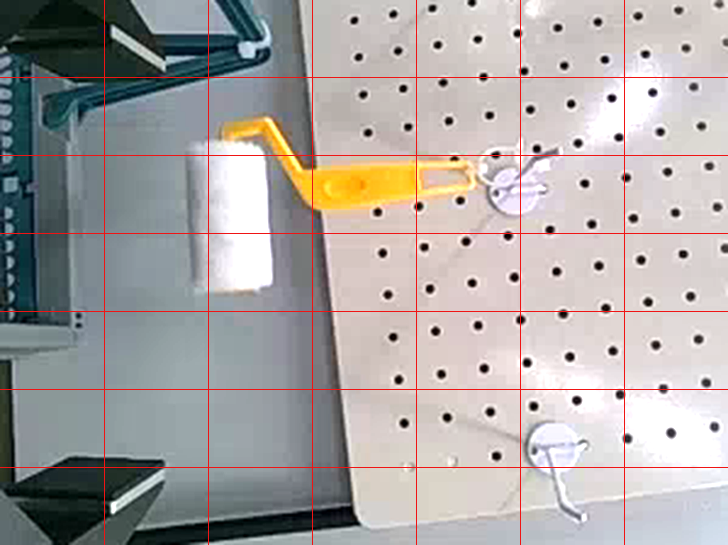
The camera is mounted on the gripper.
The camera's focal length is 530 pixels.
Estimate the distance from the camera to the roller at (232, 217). The camera is 28.5 cm from the roller at (232, 217).
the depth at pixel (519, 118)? About 35.9 cm.
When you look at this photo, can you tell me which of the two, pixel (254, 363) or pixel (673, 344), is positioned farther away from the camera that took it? Pixel (254, 363) is deeper.
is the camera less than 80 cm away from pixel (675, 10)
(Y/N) Y
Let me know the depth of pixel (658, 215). Approximately 33.8 cm.
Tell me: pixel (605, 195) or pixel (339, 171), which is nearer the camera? Pretty sure it's pixel (339, 171).
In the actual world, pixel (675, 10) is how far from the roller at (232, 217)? Close to 33.6 cm.
